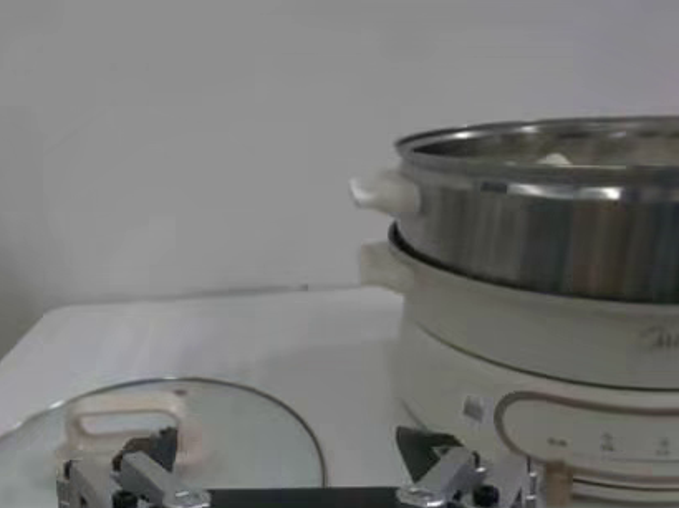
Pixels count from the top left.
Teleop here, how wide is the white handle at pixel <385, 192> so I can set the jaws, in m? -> 0.047 m
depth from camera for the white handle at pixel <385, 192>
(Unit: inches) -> 15.2 in
